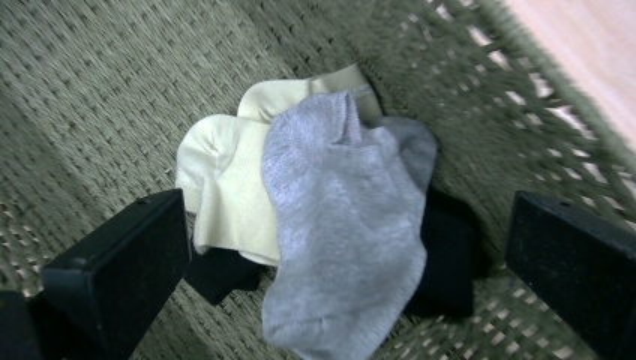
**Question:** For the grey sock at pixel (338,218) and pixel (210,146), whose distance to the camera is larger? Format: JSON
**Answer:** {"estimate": "pixel (210,146)"}

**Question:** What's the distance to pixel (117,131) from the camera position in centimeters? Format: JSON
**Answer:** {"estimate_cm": 23.1}

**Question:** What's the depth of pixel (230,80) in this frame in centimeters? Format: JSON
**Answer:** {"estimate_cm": 22.9}

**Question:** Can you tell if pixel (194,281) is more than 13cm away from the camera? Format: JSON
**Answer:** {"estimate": true}

